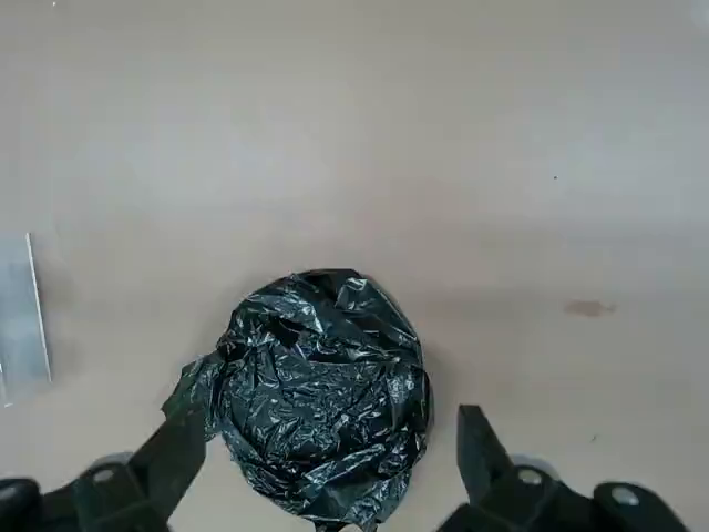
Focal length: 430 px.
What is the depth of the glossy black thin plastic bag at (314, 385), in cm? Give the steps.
Actual span ≈ 33.2 cm
Edge pixels: (231, 315), (411, 468)
Span in pixels = sqrt((411 - 231)^2 + (468 - 315)^2) = 236 px
Depth = focal length * actual span / span in pixels = 430 * 33.2 / 236 = 60.5 cm
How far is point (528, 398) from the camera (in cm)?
64.0
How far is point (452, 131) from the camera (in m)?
0.58
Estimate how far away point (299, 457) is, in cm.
65.6
